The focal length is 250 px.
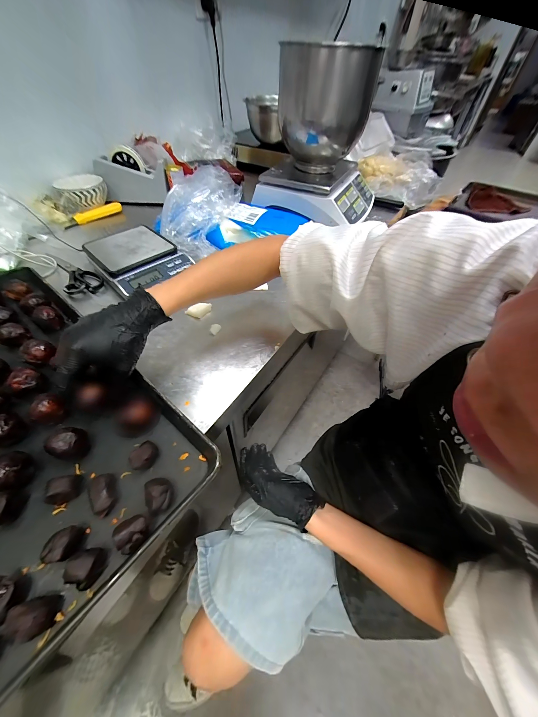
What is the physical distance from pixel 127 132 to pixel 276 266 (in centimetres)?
98.0

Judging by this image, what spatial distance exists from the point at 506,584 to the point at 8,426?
22.93 inches

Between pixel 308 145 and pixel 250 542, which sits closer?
pixel 250 542

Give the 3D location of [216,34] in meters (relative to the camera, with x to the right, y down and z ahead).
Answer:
(-0.188, -1.148, 0.896)

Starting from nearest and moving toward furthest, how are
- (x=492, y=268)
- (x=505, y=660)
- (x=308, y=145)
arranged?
(x=492, y=268) → (x=505, y=660) → (x=308, y=145)

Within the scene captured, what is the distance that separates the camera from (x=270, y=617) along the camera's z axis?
338 millimetres

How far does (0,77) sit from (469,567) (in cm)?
147.8

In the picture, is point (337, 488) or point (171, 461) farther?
point (337, 488)

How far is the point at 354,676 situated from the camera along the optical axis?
0.690 meters

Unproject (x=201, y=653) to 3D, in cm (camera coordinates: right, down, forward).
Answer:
(-8.4, 36.8, 31.6)

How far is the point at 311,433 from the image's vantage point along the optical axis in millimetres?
1105

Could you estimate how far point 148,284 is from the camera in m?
0.492

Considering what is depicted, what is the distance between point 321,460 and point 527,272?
0.414 metres

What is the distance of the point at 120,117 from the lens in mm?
879

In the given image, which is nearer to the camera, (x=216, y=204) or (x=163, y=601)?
(x=216, y=204)

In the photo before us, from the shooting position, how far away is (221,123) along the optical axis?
3.195 feet

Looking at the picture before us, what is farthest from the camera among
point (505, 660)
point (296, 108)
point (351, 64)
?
point (296, 108)

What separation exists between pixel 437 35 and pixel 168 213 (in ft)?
8.111

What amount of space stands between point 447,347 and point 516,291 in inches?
2.42

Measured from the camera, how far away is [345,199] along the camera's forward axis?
0.640 metres

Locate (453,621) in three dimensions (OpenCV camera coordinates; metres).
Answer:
(0.197, 0.281, 0.270)

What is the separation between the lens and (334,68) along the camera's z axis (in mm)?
470

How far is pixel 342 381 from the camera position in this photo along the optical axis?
1.315 meters
